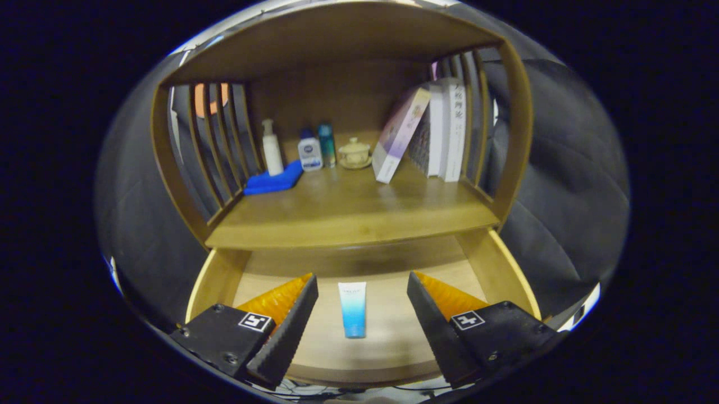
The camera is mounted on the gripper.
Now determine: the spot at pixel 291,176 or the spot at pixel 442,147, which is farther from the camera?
spot at pixel 291,176
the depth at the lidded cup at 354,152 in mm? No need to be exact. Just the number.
447
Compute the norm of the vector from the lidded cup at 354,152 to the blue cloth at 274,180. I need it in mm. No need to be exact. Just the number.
223
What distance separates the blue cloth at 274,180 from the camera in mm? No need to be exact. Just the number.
418
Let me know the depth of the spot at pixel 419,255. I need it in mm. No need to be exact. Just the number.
347
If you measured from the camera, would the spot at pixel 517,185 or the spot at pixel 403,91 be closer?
spot at pixel 517,185
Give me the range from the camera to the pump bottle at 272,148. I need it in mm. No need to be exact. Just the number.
462
